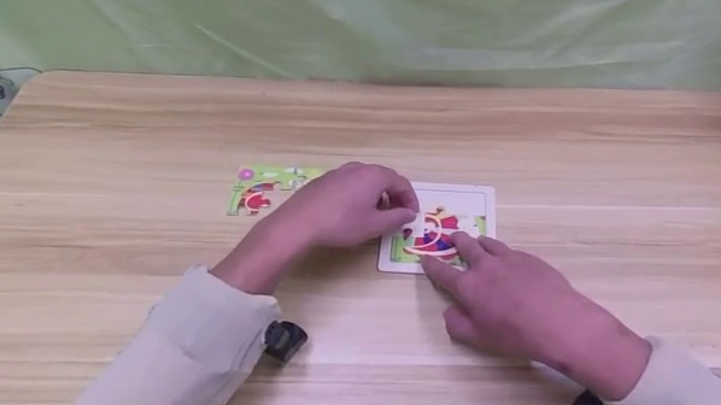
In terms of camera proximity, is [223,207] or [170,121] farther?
[170,121]

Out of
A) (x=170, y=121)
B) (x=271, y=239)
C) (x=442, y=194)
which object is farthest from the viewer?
(x=170, y=121)

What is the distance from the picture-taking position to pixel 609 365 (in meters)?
0.36

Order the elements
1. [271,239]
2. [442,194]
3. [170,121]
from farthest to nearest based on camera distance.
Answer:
[170,121], [442,194], [271,239]

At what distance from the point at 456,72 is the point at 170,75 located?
1.106 ft

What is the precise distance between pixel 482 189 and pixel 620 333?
0.766 feet

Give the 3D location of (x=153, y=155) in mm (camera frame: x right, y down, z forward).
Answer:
(-215, -57, 623)

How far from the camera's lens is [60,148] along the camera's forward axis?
0.64 m

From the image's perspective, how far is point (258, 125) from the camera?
63.8 cm

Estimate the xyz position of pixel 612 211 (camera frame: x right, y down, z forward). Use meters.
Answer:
(0.256, 0.011, 0.549)

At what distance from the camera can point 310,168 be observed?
0.60m

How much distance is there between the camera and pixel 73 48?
67.0 centimetres

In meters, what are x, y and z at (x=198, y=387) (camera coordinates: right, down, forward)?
(-0.103, 0.131, 0.401)

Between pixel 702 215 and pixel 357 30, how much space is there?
0.41m

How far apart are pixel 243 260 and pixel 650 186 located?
16.44 inches

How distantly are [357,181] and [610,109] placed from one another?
357mm

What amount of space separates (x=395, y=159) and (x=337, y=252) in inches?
5.05

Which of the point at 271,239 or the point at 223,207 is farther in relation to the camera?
the point at 223,207

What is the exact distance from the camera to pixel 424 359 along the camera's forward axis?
0.48 meters

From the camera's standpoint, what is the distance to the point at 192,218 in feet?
1.90

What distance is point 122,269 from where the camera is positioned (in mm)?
552

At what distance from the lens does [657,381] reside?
0.36 meters
